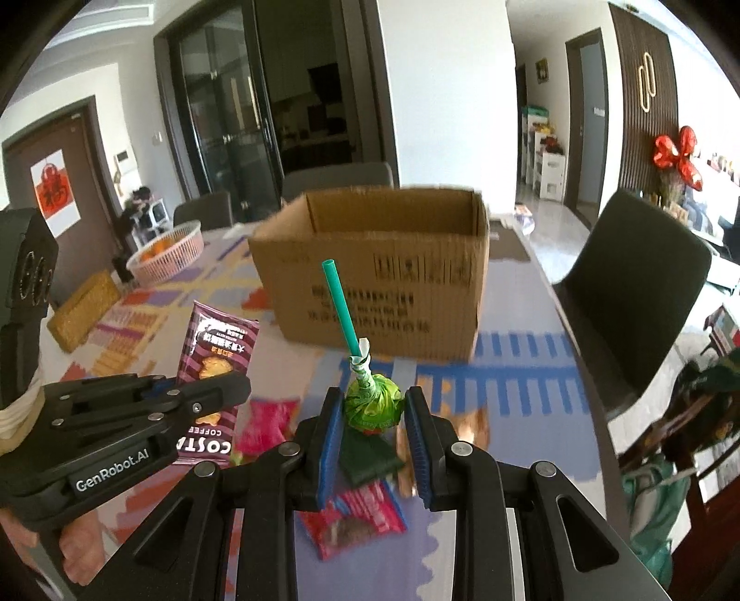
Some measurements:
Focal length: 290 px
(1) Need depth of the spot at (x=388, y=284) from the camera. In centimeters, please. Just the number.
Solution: 24.9
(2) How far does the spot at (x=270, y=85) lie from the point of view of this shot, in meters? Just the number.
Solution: 2.575
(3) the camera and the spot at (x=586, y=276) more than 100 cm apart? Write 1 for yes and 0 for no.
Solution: 0
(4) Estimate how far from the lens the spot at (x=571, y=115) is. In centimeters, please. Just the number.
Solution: 196.0
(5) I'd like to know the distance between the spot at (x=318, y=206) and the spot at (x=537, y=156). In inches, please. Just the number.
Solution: 142.5
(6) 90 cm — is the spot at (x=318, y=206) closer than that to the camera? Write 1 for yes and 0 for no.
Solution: 1
